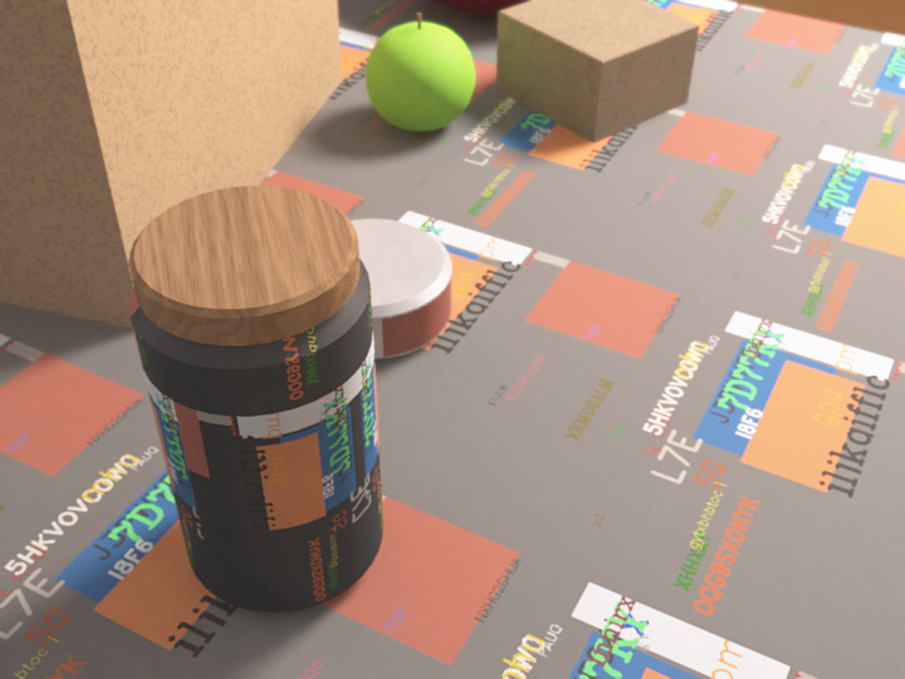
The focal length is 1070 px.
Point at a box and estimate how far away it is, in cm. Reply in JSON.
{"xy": [595, 61], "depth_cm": 68.1}
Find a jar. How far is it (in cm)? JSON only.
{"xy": [263, 391], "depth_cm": 34.5}
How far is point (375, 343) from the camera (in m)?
0.532
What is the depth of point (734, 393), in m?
0.527
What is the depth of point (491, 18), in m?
0.870
